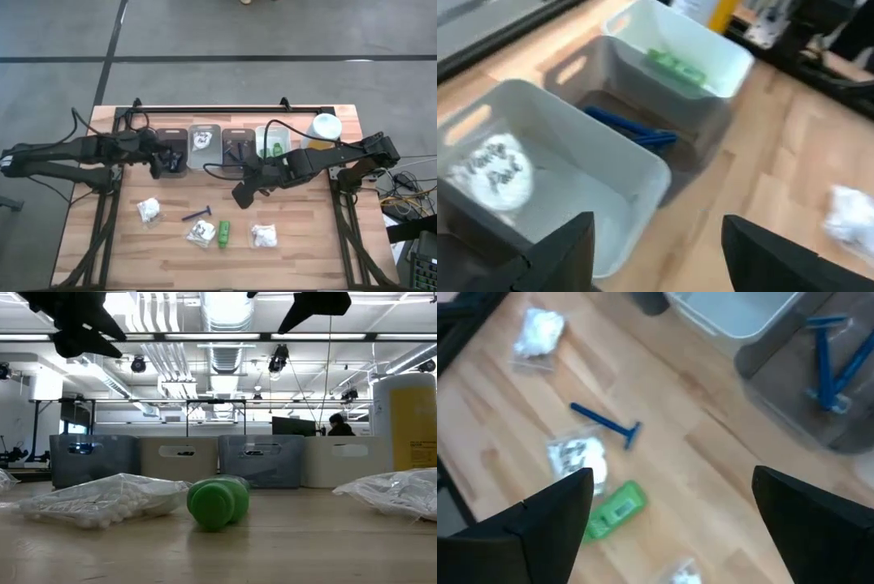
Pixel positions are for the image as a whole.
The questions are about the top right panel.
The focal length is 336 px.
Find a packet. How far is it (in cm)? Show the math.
Position in the image: (500, 171)
Endpoints: (476, 150), (519, 208)
Size in pixels = √((519 - 476)² + (208 - 150)²) = 72 px
Physical size ≈ 6.8 cm
Distance = focal length · physical size / size in pixels = 336 · 6.8 / 72 = 31.7 cm
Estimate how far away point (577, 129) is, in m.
0.351
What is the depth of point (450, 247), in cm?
30.4
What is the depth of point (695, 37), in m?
0.510
